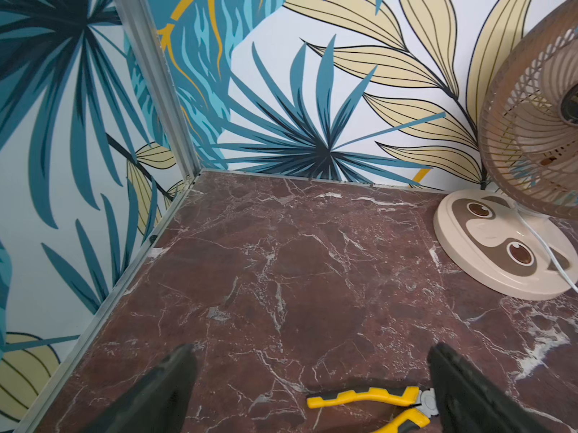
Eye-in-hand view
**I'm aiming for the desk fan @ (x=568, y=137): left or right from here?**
right

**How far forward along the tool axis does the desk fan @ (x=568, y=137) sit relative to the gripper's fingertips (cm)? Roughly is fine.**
21

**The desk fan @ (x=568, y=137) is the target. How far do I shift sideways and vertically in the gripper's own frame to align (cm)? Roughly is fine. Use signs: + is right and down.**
28, -4

